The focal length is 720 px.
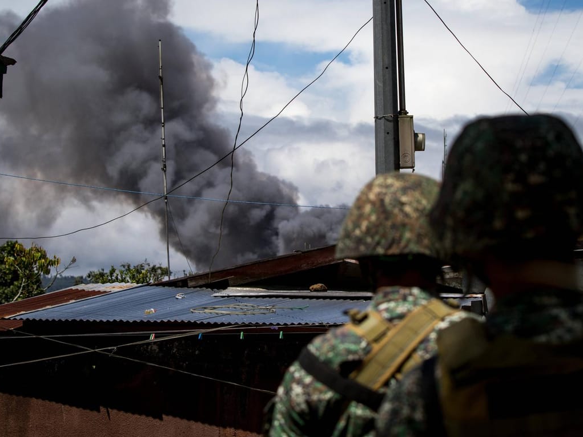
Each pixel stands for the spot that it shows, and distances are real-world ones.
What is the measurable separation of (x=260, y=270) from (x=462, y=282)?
4.52 metres

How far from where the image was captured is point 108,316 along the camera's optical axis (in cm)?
803

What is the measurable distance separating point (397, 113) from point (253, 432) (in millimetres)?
4584

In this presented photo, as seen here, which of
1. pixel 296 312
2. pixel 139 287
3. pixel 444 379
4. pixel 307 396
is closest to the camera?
pixel 444 379

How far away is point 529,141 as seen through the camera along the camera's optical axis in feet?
4.42

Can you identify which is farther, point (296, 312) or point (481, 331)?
point (296, 312)

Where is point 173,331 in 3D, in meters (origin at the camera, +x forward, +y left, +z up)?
(7.43, 1.22, -1.17)

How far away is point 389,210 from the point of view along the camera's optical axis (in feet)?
6.63

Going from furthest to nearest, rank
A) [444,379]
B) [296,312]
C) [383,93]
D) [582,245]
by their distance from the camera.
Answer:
1. [582,245]
2. [296,312]
3. [383,93]
4. [444,379]

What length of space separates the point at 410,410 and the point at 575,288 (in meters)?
0.39

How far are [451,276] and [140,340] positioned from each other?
23.8 feet

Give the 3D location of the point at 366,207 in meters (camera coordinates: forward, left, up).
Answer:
(2.06, -0.22, 0.03)

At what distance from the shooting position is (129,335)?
29.2ft

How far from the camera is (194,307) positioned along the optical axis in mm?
8512

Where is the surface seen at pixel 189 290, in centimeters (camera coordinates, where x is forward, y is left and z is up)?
(1028, 145, -103)

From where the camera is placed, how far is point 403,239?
1974 millimetres

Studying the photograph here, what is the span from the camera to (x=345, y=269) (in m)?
10.5

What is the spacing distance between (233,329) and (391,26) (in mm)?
3273

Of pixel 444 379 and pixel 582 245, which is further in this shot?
pixel 582 245

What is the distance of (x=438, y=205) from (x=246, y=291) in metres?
8.73

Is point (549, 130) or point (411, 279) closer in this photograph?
point (549, 130)

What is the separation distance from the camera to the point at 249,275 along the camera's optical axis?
1039cm

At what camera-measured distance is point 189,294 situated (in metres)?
9.90
